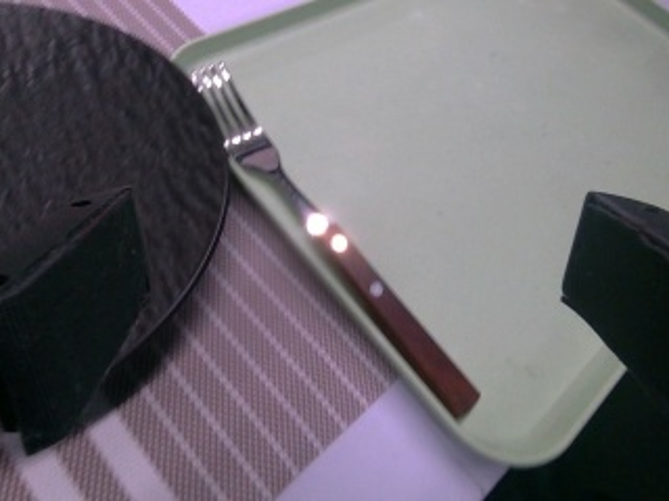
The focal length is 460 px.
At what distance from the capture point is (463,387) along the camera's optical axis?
19.0 centimetres

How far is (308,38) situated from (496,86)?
12.3 centimetres

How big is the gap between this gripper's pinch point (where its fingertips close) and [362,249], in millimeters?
107

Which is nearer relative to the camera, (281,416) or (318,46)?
(281,416)

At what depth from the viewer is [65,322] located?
6.7cm

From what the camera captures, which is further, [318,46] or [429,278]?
[318,46]

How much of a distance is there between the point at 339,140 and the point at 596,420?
0.18 meters

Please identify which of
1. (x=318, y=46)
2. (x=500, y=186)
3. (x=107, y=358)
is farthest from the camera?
(x=318, y=46)

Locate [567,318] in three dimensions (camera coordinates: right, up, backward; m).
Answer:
(0.112, -0.033, -0.220)

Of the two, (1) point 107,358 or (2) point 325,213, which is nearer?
(1) point 107,358

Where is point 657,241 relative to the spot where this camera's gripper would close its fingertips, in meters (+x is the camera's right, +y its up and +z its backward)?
(0.048, -0.003, 0.036)

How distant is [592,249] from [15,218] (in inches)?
8.14

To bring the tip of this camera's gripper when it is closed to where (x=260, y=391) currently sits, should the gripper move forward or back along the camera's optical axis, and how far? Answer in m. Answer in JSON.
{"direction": "forward", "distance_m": 0.071}

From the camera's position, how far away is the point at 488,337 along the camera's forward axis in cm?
20.7

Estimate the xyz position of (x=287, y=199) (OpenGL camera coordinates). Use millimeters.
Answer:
(-23, 25, -219)

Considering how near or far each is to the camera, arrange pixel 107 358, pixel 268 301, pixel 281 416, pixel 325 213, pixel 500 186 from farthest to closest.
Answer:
pixel 500 186 → pixel 325 213 → pixel 268 301 → pixel 281 416 → pixel 107 358

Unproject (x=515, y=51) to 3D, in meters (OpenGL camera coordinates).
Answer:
(0.125, 0.138, -0.315)

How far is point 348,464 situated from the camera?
172 mm

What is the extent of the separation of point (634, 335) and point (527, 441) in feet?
0.43

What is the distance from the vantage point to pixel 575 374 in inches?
8.15

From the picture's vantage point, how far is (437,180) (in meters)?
0.24

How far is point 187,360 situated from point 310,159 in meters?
0.12

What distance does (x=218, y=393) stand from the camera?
0.574 feet

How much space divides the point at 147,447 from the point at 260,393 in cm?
4.4

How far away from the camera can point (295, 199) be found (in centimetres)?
21.8

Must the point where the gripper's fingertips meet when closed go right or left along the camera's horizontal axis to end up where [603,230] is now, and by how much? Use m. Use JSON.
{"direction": "right", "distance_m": 0.045}

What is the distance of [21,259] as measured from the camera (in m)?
0.06
